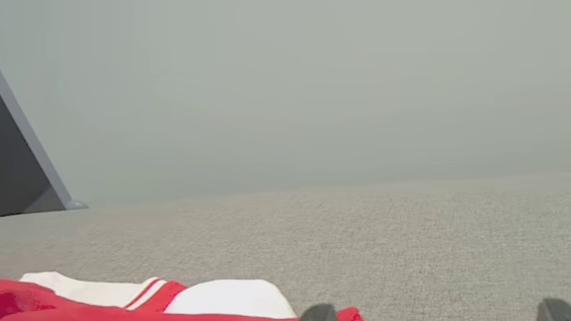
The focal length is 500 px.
Of the two, the point at (268, 51) and the point at (131, 115), which is closest to the camera?
Answer: The point at (268, 51), I think.
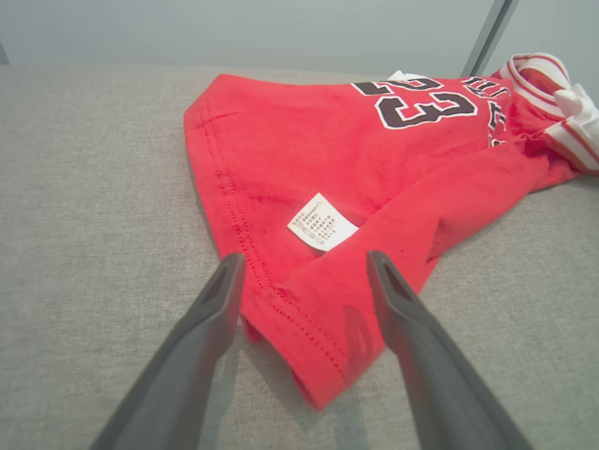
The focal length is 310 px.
Of the two, the point at (480, 162) and the white care label at pixel (321, 221), which is closest to the camera?
Answer: The white care label at pixel (321, 221), I think.
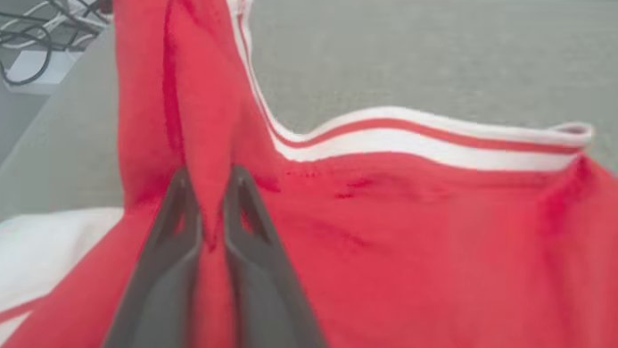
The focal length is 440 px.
Of the two, the point at (366, 15) and the point at (455, 81), which is closest to the camera?
Answer: The point at (455, 81), I think.
